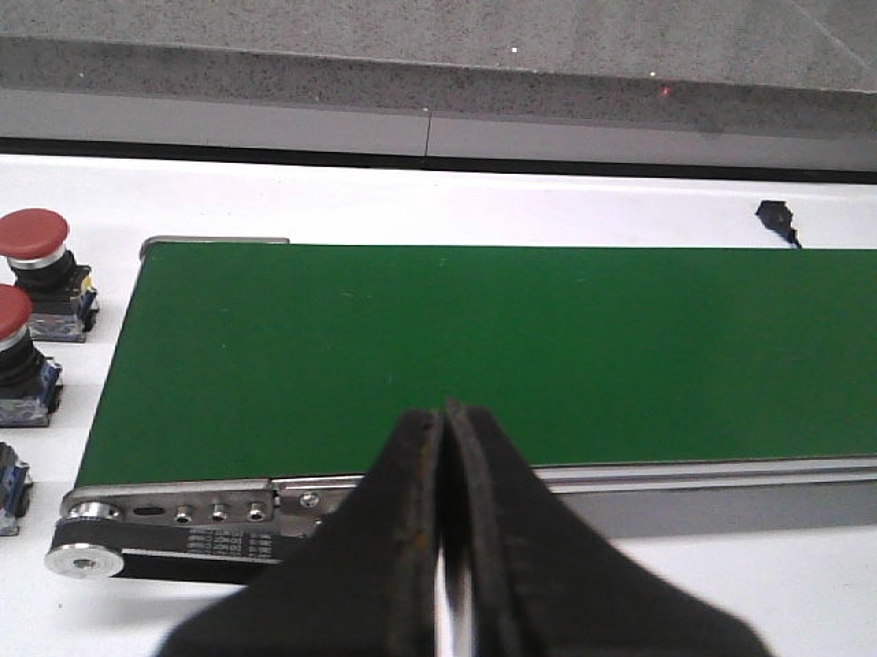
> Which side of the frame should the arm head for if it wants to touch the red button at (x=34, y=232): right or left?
left
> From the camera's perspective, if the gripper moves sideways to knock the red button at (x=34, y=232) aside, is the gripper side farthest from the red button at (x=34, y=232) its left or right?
right
